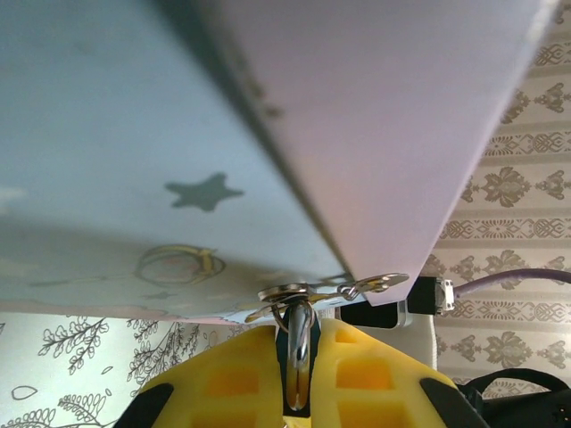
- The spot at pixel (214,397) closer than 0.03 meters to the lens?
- No.
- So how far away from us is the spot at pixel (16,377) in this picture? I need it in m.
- That's 0.091 meters.
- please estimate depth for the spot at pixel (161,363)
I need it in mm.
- 148 millimeters from the camera.
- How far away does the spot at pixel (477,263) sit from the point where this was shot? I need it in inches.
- Maybe 23.6 inches.
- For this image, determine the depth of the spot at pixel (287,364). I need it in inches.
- I'd estimate 2.8 inches.
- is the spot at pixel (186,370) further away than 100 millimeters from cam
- No.
